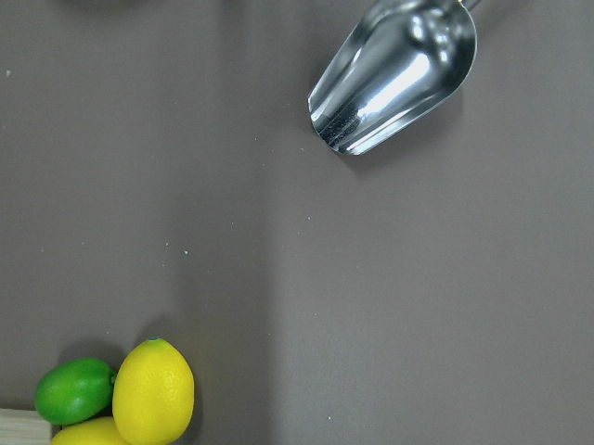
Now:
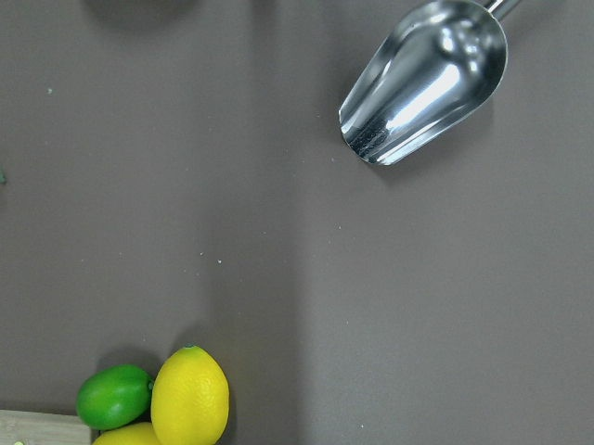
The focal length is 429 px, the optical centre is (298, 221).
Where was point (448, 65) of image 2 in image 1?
[419, 54]
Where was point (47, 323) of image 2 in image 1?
[6, 315]
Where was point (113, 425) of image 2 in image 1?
[74, 419]
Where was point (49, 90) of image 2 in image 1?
[7, 72]
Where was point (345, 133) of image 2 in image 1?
[315, 121]
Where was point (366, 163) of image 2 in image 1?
[336, 153]
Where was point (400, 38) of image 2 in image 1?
[371, 25]
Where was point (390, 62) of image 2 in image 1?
[360, 49]
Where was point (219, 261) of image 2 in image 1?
[186, 252]
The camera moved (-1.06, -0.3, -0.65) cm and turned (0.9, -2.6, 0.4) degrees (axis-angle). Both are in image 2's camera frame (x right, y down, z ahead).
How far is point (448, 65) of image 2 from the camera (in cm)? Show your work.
Match in image 1: (419, 54)
Lens distortion: small
Without the rotation = (419, 54) rotated by (-0.9, 2.6, -0.4) degrees = (438, 59)
Disparity in x = 438 - 448 = -10 px
Pixels from centre = 438 - 298 = 140 px
Depth = (focal length * move right - pixels from centre * move ahead) / disparity = (429 * (-1.06) - 140 * (-0.65)) / (-10) = (-454.74 - (-91)) / (-10) = -363.74 / (-10) = 36.4 cm
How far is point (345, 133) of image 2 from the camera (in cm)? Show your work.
Match in image 1: (315, 121)
Lens distortion: small
Without the rotation = (315, 121) rotated by (-0.9, 2.6, -0.4) degrees = (334, 128)
Disparity in x = 334 - 345 = -11 px
Pixels from centre = 334 - 298 = 36 px
Depth = (focal length * move right - pixels from centre * move ahead) / disparity = (429 * (-1.06) - 36 * (-0.65)) / (-11) = (-454.74 - (-23.4)) / (-11) = -431.34 / (-11) = 39.2 cm
